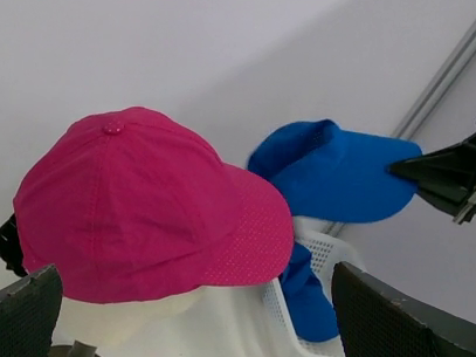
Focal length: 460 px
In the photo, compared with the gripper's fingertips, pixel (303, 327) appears lower.
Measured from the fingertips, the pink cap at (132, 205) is 19.9 centimetres away.
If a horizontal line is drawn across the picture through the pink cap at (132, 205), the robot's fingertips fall below it.
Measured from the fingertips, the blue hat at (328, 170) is 38.4 centimetres away.
